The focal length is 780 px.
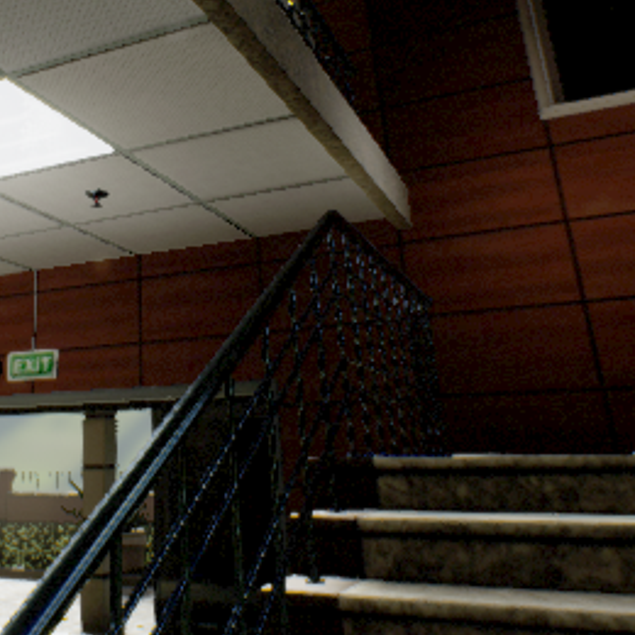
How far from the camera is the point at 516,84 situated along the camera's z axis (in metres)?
5.48

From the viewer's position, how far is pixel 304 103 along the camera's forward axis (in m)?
3.39

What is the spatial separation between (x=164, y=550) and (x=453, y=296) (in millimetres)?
3987

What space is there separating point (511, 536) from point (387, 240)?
10.6 ft

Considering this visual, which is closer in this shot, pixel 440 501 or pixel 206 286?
pixel 440 501

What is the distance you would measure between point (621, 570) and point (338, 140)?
2.13 m

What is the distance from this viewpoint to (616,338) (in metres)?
5.15

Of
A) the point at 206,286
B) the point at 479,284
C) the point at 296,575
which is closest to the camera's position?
the point at 296,575

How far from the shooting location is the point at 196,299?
5.93 metres

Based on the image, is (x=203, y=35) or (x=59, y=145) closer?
(x=203, y=35)

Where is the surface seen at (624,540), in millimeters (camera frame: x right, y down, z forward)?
(778, 559, 2516)

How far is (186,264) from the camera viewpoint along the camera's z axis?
599 cm

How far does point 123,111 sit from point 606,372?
3227 millimetres

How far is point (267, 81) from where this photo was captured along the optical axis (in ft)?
10.3

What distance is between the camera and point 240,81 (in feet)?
10.8

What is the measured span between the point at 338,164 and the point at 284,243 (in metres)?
1.42

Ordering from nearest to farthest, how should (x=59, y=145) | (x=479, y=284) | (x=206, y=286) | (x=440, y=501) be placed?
(x=440, y=501), (x=59, y=145), (x=479, y=284), (x=206, y=286)

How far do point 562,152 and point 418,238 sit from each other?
1.03m

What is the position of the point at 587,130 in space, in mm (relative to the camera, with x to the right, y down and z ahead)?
(1653, -1228, 5322)

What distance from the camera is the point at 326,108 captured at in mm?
3651

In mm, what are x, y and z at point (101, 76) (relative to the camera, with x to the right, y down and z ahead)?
(-901, -1014, 3095)

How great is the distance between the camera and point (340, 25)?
5.89 m
